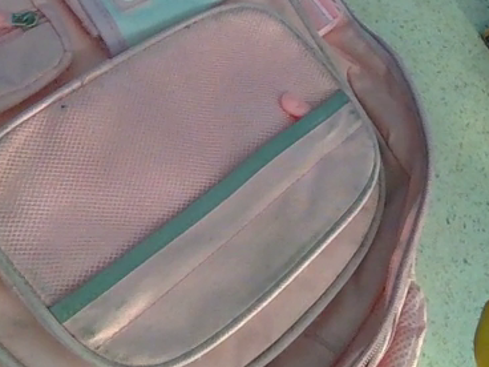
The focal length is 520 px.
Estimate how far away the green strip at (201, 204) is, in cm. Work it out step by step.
True size ~ 19.9 cm
Edges: (54, 316), (346, 96)
Size in the image = sqrt((346 - 54)**2 + (316 - 96)**2) = 366 px
Distance = focal length * true size / size in the image = 520 * 19.9 / 366 = 28.3 cm
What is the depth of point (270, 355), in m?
0.259
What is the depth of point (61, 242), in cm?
24.2
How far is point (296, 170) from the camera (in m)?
0.282
